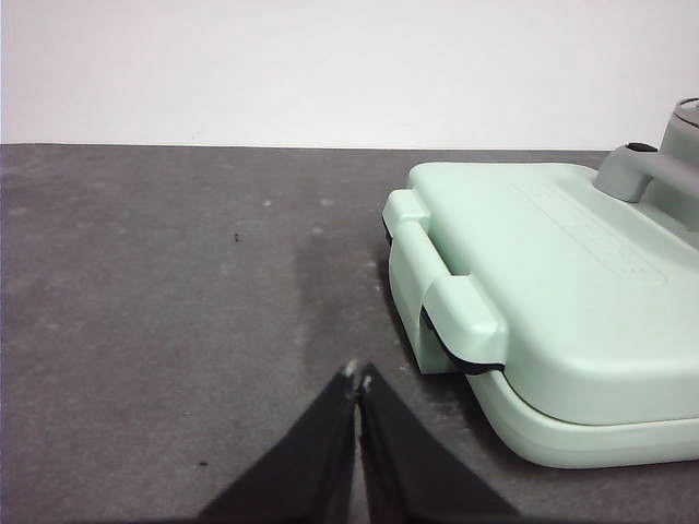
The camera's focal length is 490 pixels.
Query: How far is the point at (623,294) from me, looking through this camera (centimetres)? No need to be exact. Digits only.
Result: 24
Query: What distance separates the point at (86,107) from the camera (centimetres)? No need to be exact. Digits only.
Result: 63
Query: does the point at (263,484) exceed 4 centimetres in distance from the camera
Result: yes
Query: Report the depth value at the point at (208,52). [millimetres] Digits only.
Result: 624
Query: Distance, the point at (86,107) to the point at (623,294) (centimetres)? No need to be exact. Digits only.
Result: 64
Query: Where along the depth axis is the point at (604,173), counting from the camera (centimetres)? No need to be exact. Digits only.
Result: 36
